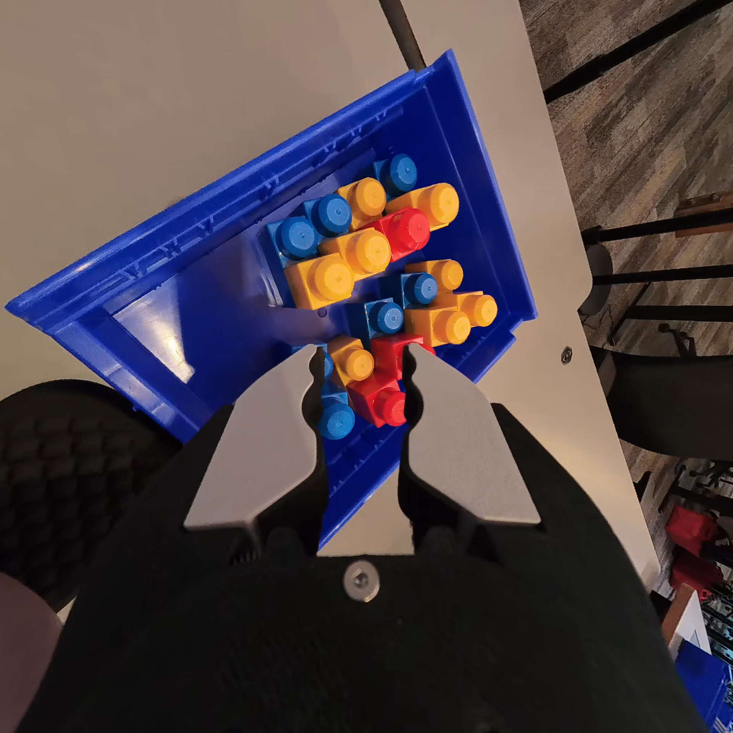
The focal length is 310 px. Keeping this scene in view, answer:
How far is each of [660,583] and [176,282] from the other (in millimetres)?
5068

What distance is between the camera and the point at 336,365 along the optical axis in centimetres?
27.0

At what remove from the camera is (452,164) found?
0.244m

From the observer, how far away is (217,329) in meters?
0.254

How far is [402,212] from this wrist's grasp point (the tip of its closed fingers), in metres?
0.125

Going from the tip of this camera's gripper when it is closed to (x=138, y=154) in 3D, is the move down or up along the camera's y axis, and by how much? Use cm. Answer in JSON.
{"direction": "up", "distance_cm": 13.9}

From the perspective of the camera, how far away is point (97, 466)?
21.7 cm

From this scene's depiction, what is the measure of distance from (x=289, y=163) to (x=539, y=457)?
0.656ft

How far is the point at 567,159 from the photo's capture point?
1487 millimetres

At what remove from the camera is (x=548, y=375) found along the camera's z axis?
1.780ft

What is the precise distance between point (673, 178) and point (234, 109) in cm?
296.2

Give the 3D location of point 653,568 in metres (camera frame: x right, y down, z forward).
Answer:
(0.971, 0.685, 1.043)

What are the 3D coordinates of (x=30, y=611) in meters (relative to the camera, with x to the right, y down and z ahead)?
(-0.206, 0.150, 0.189)

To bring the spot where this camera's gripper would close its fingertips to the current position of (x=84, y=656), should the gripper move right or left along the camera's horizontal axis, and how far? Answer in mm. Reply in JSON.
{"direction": "left", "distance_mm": 40}

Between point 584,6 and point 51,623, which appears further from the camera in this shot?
point 584,6

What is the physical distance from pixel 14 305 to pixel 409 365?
0.535 ft

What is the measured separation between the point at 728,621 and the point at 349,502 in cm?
605.1

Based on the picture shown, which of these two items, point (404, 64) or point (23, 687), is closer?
point (23, 687)

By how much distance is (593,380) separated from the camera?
629 mm

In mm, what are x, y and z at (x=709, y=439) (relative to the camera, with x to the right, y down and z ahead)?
(991, 210, 890)

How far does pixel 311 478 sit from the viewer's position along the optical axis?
0.236 ft

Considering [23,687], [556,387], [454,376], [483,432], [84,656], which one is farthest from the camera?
[556,387]

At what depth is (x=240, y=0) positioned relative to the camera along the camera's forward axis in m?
0.222

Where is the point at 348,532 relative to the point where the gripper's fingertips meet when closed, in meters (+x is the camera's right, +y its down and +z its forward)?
(-0.020, 0.200, 0.214)

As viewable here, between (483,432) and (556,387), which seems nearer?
(483,432)

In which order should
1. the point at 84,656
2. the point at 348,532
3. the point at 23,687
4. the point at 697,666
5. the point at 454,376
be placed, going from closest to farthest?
the point at 84,656, the point at 454,376, the point at 23,687, the point at 348,532, the point at 697,666

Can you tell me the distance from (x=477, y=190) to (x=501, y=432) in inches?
9.08
